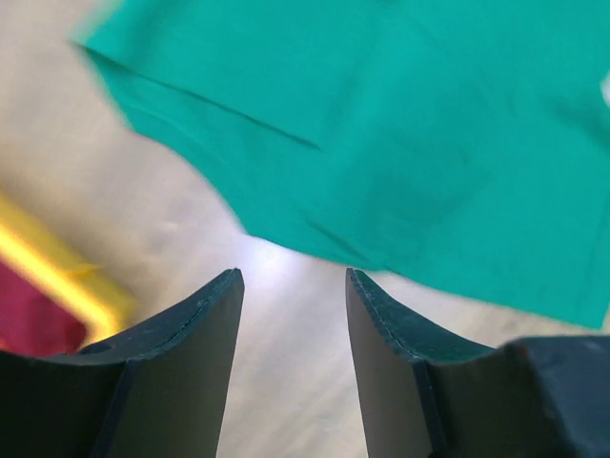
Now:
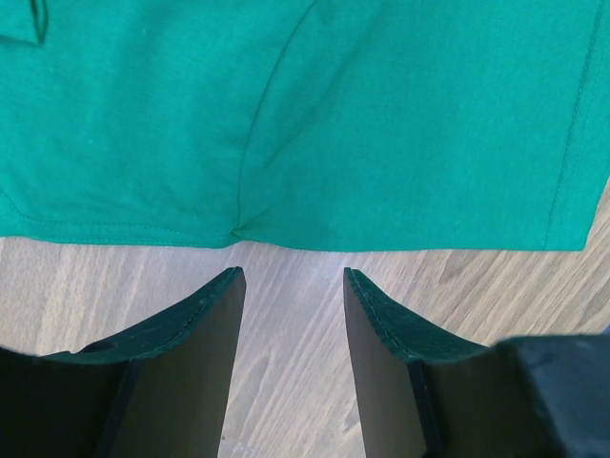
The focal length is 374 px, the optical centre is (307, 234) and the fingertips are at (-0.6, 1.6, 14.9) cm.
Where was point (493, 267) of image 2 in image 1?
[537, 328]
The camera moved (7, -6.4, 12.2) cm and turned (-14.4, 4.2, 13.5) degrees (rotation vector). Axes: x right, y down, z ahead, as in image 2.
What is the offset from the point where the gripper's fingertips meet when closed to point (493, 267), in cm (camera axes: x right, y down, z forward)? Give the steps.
Same point in image 1: (537, 328)
Lens distortion: small
Corrected for the turn = (537, 328) rotated by (14.4, -4.2, -13.5) degrees = (502, 181)
Parallax in y = 181 - 267 = -86 px
Pixels from centre = 181 - 234 = -53 px
Depth = (focal length * move down - pixels from centre * move ahead) / parallax = (374 * (-6.4) - (-53) * 12.2) / (-86) = (-2393.6 - (-646.6)) / (-86) = -1747 / (-86) = 20.3 cm
Right of the camera = (x - centre x) * depth / focal length = (493 - 307) * 20.3 / 374 = 10.1 cm
Down from the camera = (y - centre y) * depth / focal length = (267 - 234) * 20.3 / 374 = 1.8 cm
Offset = (right, down, depth) - fingertips = (10.1, 1.8, 20.3) - (-0.6, 1.6, 14.9) = (10.7, 0.2, 5.4) cm
Would the fingertips close on that exact spot? no
